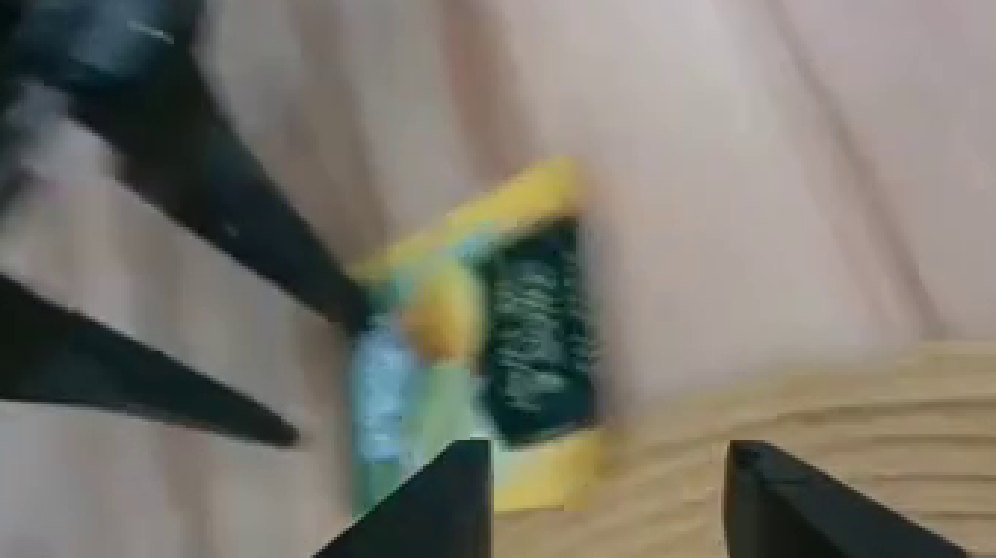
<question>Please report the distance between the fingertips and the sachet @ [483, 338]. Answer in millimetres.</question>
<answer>100</answer>
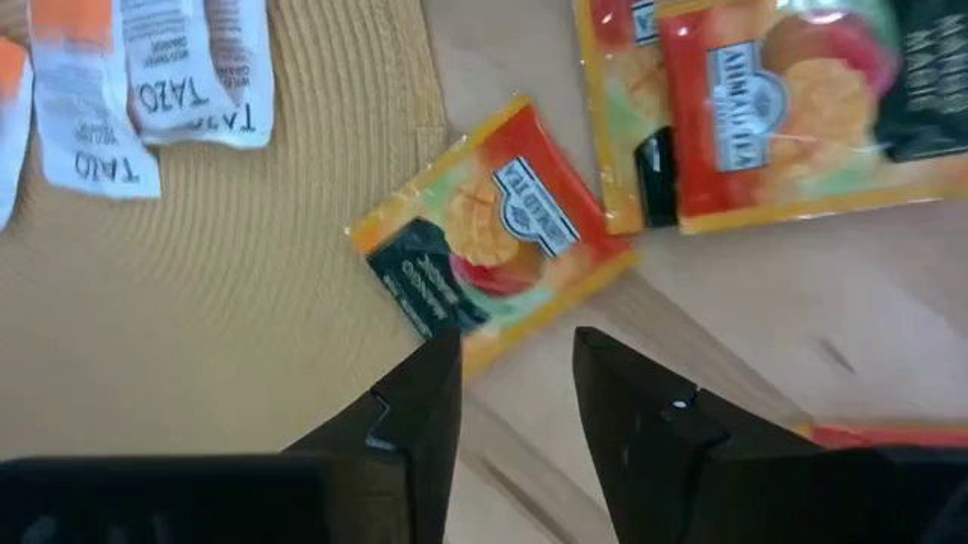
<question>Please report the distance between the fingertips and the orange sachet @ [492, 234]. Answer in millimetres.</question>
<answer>64</answer>
